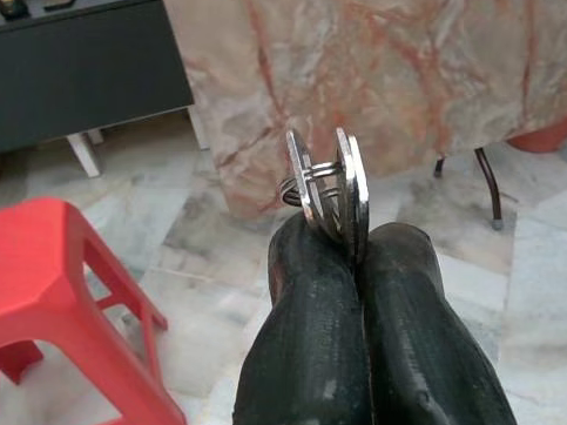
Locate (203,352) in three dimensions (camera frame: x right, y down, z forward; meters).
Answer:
(-0.177, 0.312, 1.056)

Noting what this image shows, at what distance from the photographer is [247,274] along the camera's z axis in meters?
1.22

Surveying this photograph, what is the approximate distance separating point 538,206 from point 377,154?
21.33 inches

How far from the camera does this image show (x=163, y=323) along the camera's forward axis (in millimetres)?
1119

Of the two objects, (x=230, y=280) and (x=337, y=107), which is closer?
(x=337, y=107)

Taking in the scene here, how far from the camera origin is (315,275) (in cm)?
7.5

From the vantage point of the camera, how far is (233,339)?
1070 mm

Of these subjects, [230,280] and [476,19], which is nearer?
[476,19]

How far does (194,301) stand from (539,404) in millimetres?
788

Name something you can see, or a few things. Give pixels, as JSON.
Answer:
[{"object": "keys", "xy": [332, 186]}]

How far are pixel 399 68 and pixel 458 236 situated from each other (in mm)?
492

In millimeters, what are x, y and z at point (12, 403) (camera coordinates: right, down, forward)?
(-559, 395, 998)

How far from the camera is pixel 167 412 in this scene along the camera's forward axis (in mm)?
874

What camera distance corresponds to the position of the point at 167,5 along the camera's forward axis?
2.535 feet

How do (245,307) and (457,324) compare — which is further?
(245,307)

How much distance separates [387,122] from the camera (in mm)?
988

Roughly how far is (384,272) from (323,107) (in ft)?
2.91

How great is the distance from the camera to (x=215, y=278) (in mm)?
1224
